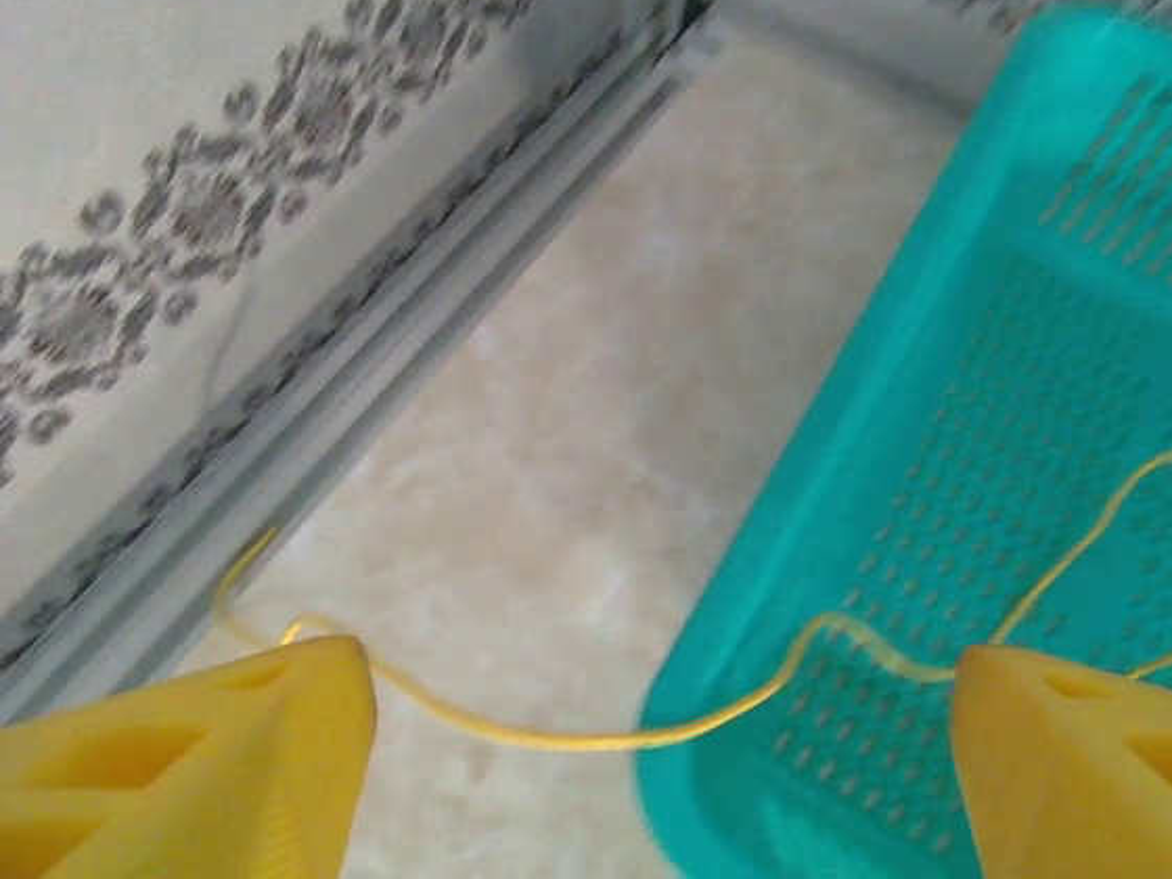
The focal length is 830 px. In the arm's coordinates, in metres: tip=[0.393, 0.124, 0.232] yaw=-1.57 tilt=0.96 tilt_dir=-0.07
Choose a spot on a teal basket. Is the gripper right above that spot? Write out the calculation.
Teal basket: pixel (1110, 291)
Spot straight below the gripper: (590, 781)
Gap right in the picture ≈ 0.234 m
Gap up in the picture ≈ 0.211 m
Picture right, in the arm's axes = (cos(yaw), sin(yaw)) = (cos(-1.57), sin(-1.57)) = (0.001, -1.000)
Picture up, in the arm's axes = (-sin(yaw), cos(yaw)) = (1.000, 0.001)
Move = gap right × picture right + gap up × picture up = 0.234 × (0.001, -1.000) + 0.211 × (1.000, 0.001) = (0.211, -0.234) m
Goal = tip + move = (0.393, 0.124) + (0.211, -0.234) = (0.604, -0.110) m
Length of the move = √(0.211² + (-0.234)²) = 0.315 m
Lined up (within 0.02 m)? 0.315 ≥ 0.02, so no
